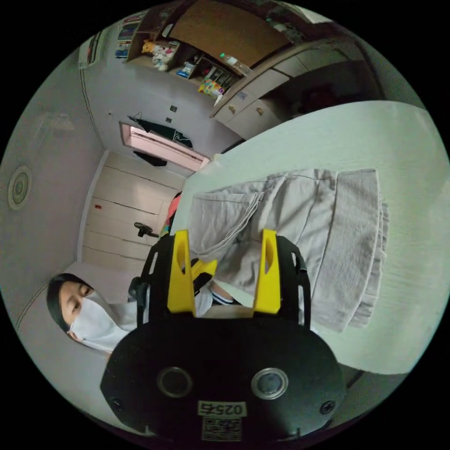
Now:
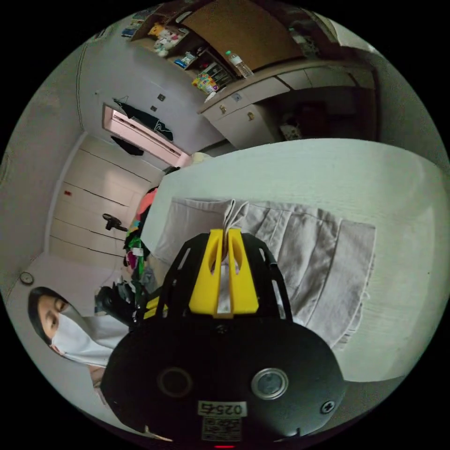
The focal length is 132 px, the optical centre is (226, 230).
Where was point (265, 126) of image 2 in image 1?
[276, 118]
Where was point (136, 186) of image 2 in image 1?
[164, 195]
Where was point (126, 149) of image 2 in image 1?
[150, 162]
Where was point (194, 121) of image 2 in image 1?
[209, 126]
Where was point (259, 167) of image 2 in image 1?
[264, 150]
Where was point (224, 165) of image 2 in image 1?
[235, 157]
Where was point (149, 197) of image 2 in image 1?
[175, 202]
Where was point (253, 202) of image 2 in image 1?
[258, 180]
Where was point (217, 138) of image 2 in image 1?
[234, 138]
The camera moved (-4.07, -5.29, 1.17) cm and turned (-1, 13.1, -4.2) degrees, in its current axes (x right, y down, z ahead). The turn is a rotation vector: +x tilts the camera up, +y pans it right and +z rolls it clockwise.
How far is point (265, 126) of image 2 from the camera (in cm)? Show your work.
Match in image 1: (276, 118)
Lens distortion: too large to triangulate
Estimated depth ≈ 95.4 cm
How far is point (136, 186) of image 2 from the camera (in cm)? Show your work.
Match in image 1: (164, 195)
Lens distortion: too large to triangulate
Estimated depth ≈ 328.1 cm
